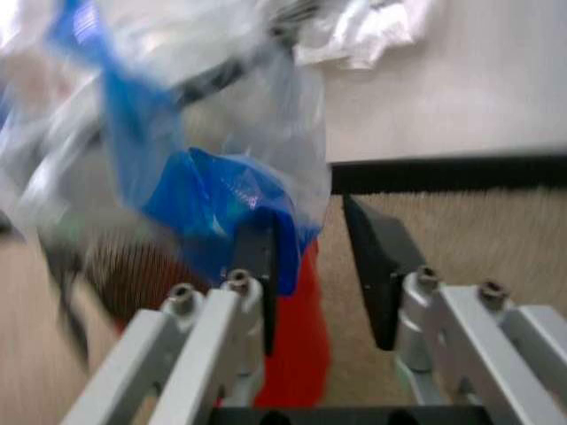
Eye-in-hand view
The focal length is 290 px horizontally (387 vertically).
nearest pick (the point at [12, 274], the point at [376, 112]): the point at [376, 112]
depth at the point at [497, 172]: 42.6 cm
depth at the point at [19, 281]: 68.5 cm
camera range to the point at [371, 99]: 46.3 cm
the point at [408, 28] distance from the point at [376, 112]: 11.4 cm
deeper object, the point at [15, 331] vs the point at [408, 28]: the point at [15, 331]
